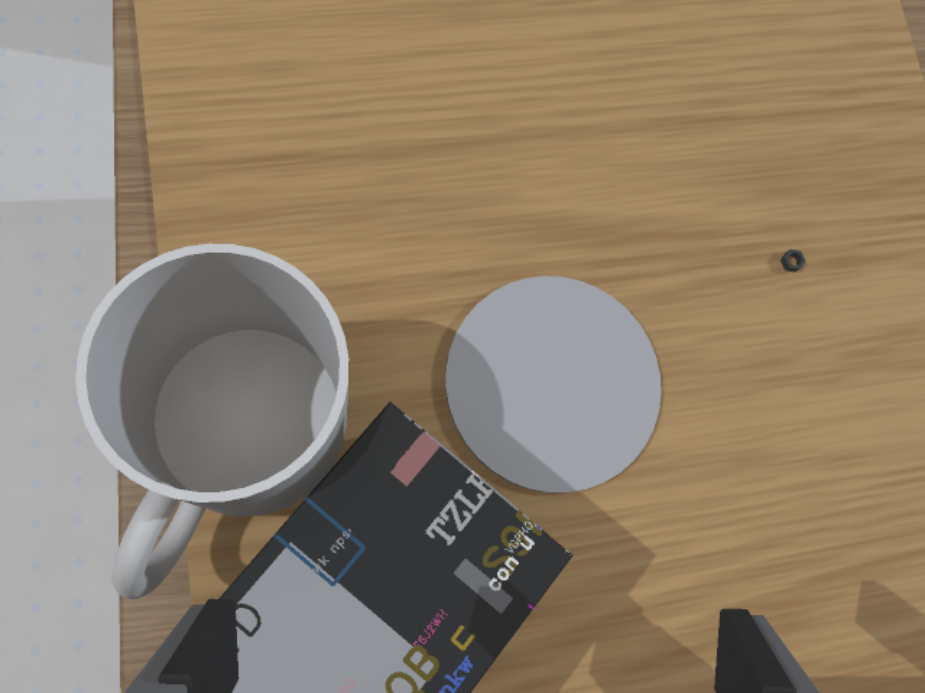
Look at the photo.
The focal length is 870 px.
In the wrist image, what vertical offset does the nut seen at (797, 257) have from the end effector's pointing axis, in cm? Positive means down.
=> -5.1
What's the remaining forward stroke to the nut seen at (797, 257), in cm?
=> 27.4
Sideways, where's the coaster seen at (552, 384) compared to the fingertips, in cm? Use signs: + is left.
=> -3.3
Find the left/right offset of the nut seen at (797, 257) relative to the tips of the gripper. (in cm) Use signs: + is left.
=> -15.7
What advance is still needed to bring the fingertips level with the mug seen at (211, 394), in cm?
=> 20.0
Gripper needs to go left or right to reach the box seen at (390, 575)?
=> left
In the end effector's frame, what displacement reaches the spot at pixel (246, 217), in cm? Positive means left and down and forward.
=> 10.7, -7.3, 24.0
